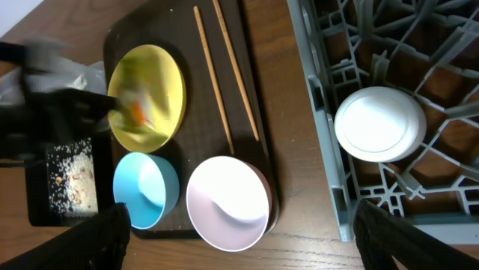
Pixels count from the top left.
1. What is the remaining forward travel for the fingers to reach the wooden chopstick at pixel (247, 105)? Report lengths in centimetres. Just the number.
25
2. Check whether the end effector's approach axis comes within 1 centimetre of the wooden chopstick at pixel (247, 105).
no
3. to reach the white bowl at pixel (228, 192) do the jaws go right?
no
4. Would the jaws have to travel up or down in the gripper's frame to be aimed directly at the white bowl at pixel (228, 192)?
down
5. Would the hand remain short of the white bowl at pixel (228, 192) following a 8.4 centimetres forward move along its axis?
yes
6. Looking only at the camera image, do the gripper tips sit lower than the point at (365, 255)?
no
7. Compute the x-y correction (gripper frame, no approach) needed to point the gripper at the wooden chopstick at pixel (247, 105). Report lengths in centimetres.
1 to the right, 3 down
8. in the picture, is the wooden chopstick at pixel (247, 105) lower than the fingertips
no
